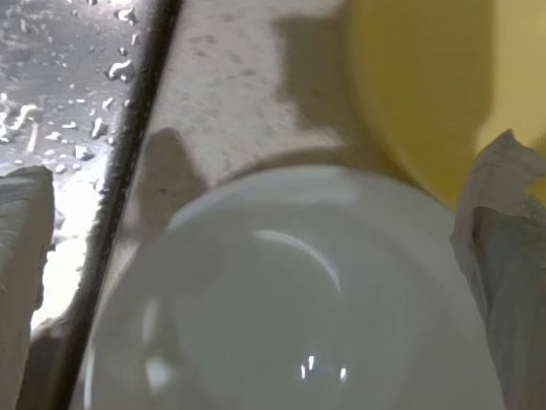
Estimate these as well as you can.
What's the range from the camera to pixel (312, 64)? 0.222 meters
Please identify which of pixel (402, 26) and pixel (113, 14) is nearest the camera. Pixel (402, 26)
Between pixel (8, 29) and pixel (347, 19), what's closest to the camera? Pixel (347, 19)
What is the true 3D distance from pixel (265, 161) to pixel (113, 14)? 0.244 meters
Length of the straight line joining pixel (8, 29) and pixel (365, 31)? 0.275 meters
